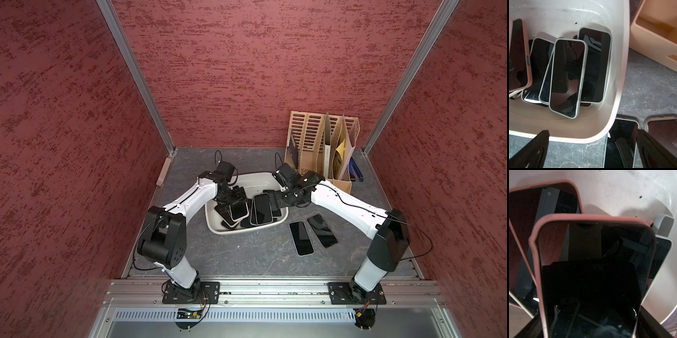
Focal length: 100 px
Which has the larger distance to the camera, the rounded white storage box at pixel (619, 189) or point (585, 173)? Farther: the rounded white storage box at pixel (619, 189)
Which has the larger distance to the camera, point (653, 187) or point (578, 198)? Farther: point (653, 187)
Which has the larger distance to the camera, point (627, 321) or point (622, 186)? Farther: point (622, 186)
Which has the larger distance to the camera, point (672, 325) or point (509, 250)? Farther: point (672, 325)
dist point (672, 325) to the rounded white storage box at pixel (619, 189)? ~70.8 cm
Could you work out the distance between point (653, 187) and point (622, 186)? Around 6.2 cm, point to point.
